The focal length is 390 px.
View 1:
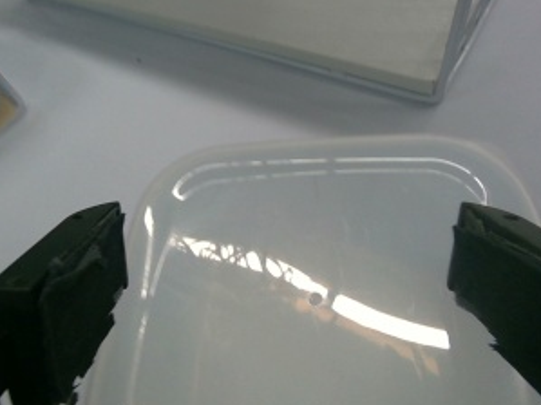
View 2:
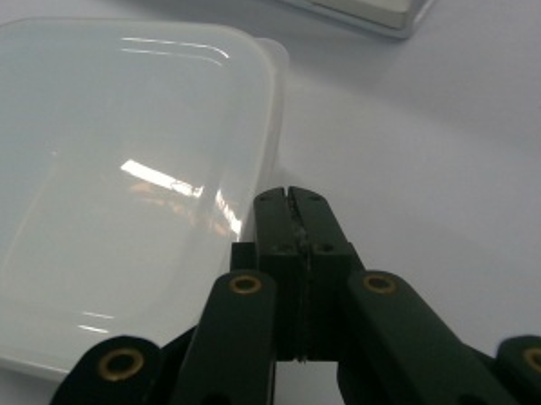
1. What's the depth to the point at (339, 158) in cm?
18.1 centimeters.
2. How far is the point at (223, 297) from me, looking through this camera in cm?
6.9 centimeters.
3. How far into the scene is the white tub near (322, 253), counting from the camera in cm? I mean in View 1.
18.1 centimeters.
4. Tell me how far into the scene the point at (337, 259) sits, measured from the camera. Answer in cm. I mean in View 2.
7.9 centimeters.
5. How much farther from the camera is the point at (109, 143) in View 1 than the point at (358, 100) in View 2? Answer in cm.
5.6 centimeters.
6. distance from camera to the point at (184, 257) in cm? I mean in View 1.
19.1 centimeters.
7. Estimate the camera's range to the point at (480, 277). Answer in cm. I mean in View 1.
8.4 centimeters.
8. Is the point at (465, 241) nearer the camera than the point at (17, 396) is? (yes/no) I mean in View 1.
No.
